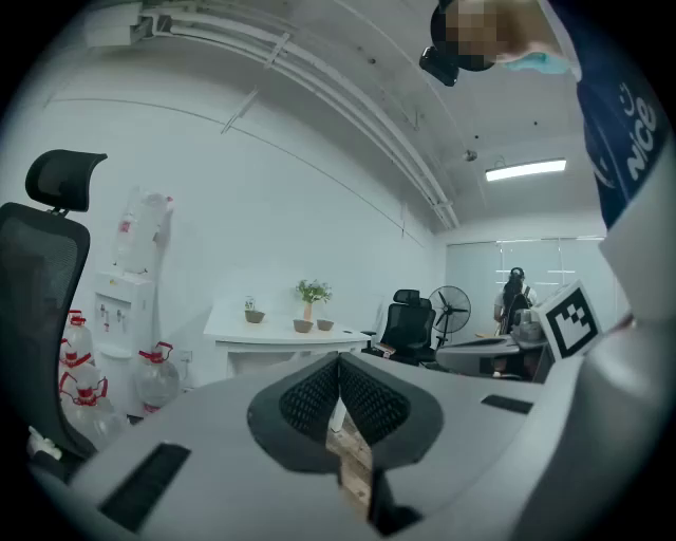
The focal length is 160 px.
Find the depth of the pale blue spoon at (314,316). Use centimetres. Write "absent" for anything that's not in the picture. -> absent
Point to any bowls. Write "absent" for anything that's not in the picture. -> (303,327)
